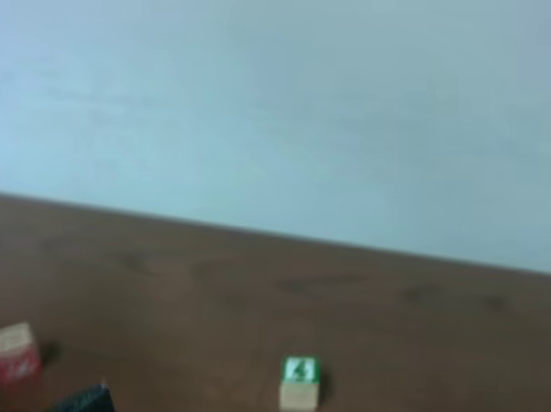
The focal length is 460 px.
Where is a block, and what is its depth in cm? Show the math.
Location: (300, 387)
Opposite edges: (300, 357), (300, 411)
Size in the image = 411 - 357 = 54 px
Actual size ≈ 4.3 cm
Distance from the camera = focal length · actual size / size in the image = 460 · 4.3 / 54 = 36.6 cm
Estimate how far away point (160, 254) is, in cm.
56.2
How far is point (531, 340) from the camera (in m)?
0.47
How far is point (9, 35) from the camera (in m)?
0.57
